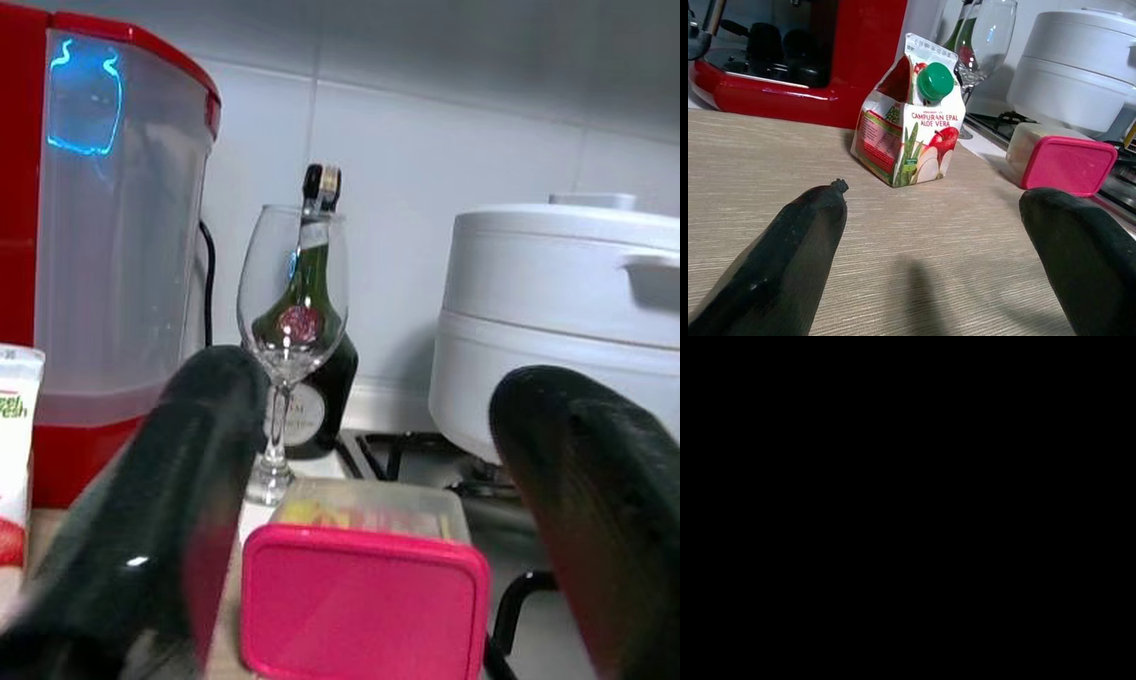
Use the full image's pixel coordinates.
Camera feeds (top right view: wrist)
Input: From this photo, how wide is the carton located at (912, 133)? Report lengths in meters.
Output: 0.086
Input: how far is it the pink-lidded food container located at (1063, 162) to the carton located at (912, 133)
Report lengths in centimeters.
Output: 17.0
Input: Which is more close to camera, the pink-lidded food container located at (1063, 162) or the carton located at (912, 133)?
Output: carton
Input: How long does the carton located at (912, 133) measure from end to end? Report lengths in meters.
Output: 0.122
